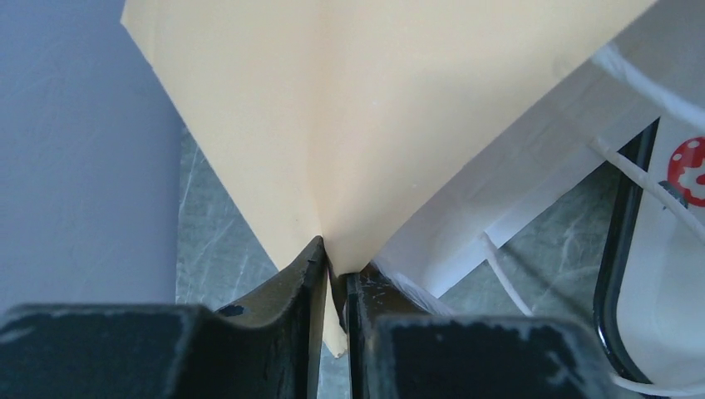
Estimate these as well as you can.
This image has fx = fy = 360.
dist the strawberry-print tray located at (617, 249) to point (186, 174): 40 cm
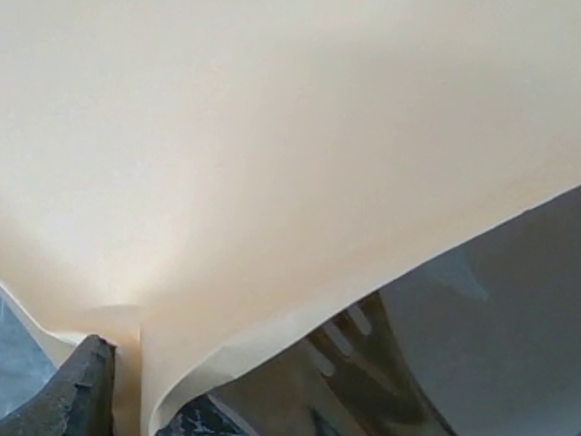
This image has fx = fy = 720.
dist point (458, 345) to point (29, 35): 17 cm
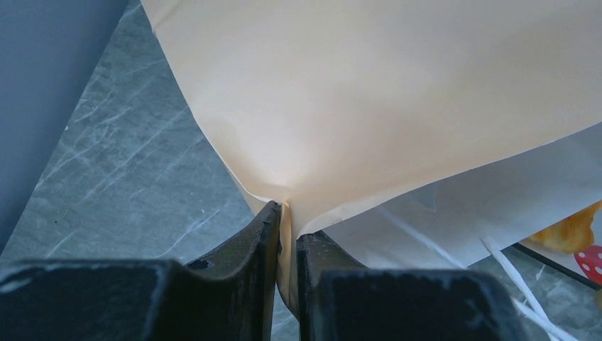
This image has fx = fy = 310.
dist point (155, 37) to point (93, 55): 7 cm
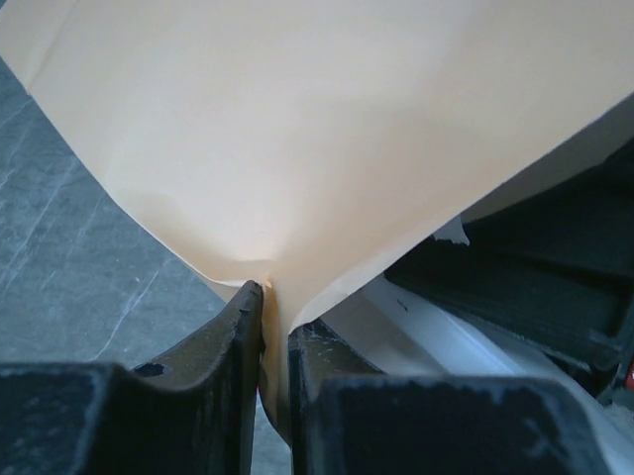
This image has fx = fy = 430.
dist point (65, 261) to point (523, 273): 32 cm
